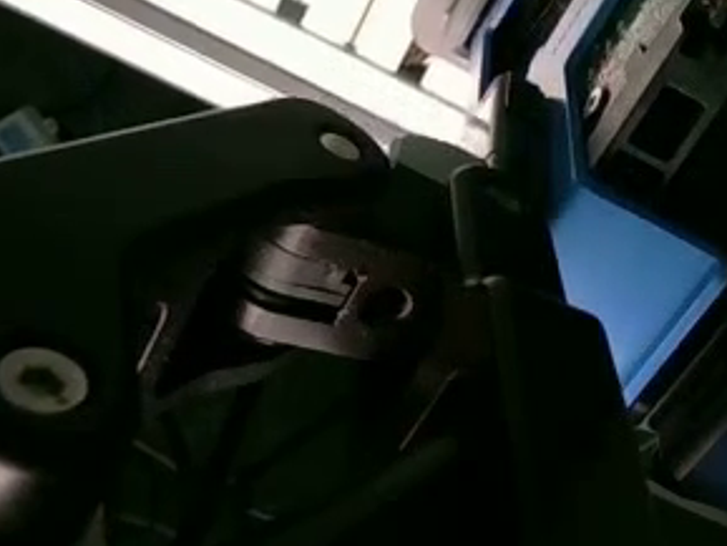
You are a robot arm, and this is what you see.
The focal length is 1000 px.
the spot at pixel column 406, row 99 depth (centimetres) ... 31.2
camera depth of the spot at pixel column 428, row 280 (centimetres) ... 11.1
depth to the spot at pixel column 257, row 308 (centimetres) ... 10.8
